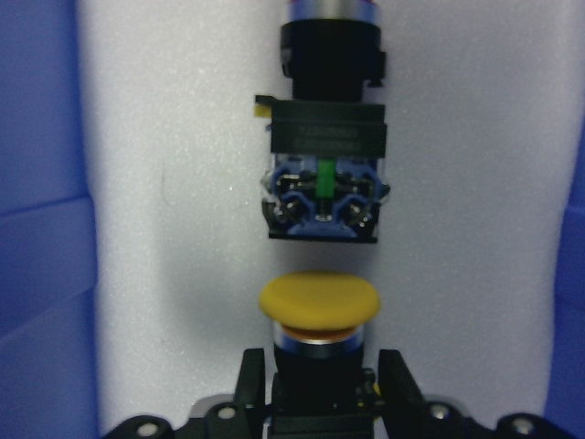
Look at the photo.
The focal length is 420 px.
[INFO] the spot at pixel (15,133) depth (from camera) (cm): 11.5
[INFO] camera depth of the spot at pixel (410,410) (cm): 11.4
[INFO] the spot at pixel (60,267) depth estimate (cm): 13.4
[INFO] the spot at pixel (515,363) depth value (cm): 16.2
[INFO] depth order the spot at pixel (140,234) vs the spot at pixel (301,398) - farther: spot at pixel (140,234)
[INFO] the spot at pixel (444,379) camera range (cm): 16.3
